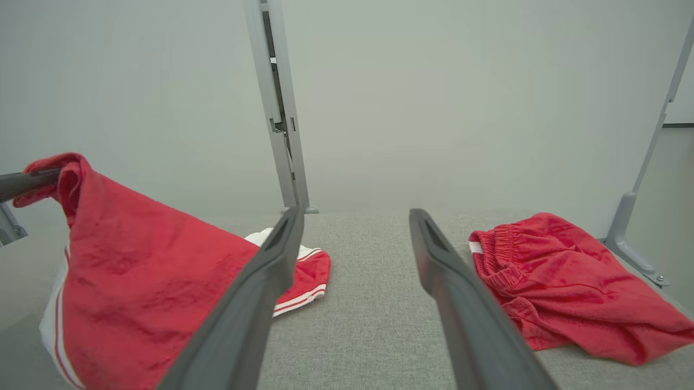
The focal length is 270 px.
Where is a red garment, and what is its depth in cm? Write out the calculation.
Pixel: (155, 264)
Opposite edges: (59, 370), (147, 198)
Apparent size = sqrt((147 - 59)**2 + (370 - 198)**2) = 193 px
True size ~ 16.2 cm
Distance = focal length * true size / apparent size = 270 * 16.2 / 193 = 22.7 cm
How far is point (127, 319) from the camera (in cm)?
21.7
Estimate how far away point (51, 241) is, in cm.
45.8
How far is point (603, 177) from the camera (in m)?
0.725
